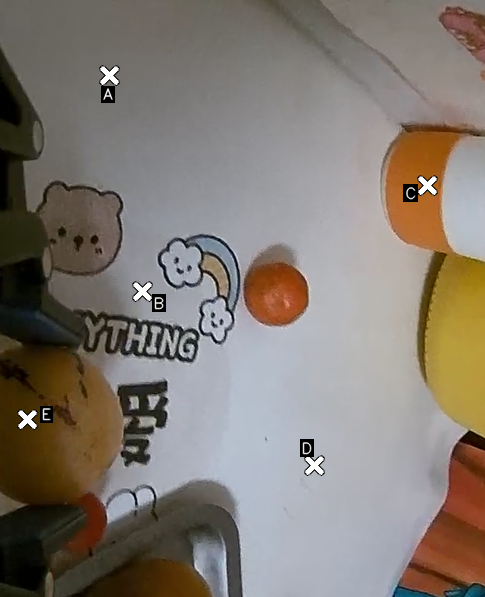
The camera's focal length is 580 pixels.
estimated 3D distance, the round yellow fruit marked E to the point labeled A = 13 cm
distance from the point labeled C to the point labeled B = 19 cm
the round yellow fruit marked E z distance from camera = 13 cm
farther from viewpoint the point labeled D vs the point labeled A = the point labeled D
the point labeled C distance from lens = 33 cm
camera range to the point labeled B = 23 cm
